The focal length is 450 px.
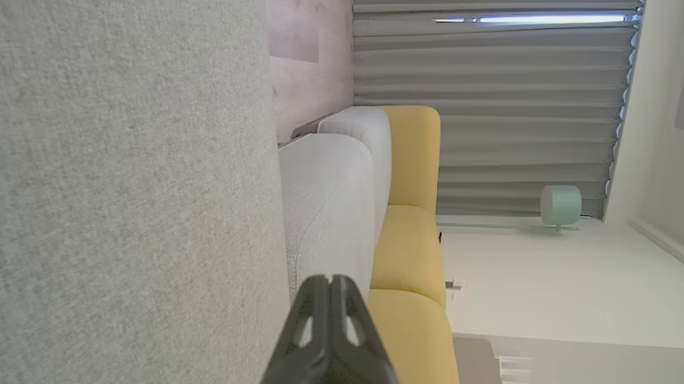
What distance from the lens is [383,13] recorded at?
3.485 meters

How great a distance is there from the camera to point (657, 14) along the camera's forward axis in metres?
3.219

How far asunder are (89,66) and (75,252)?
0.063m

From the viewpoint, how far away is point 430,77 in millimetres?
3545

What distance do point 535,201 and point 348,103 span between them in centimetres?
171.4

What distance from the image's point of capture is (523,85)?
3.469 metres

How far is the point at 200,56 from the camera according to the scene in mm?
235

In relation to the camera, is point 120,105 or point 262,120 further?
point 262,120

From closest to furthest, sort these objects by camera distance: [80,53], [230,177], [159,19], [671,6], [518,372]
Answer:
1. [80,53]
2. [159,19]
3. [230,177]
4. [518,372]
5. [671,6]

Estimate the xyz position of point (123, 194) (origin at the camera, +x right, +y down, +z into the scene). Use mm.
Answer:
(-83, 1, 166)

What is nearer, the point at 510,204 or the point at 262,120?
the point at 262,120

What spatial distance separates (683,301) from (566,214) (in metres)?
0.983

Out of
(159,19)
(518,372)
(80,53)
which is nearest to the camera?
(80,53)

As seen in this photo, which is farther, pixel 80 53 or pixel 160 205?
pixel 160 205

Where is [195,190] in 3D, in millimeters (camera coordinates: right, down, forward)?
(-73, -1, 222)

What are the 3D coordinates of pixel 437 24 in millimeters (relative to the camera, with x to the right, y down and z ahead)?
(695, -1215, 3458)

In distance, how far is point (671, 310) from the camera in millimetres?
2148

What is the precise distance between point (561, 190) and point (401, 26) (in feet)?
5.435

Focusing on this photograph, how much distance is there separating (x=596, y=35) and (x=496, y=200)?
52.77 inches

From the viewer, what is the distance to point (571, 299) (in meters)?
2.283

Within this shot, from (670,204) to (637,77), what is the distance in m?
0.939

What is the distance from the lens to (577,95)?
343.9 cm

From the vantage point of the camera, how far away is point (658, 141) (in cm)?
339.1
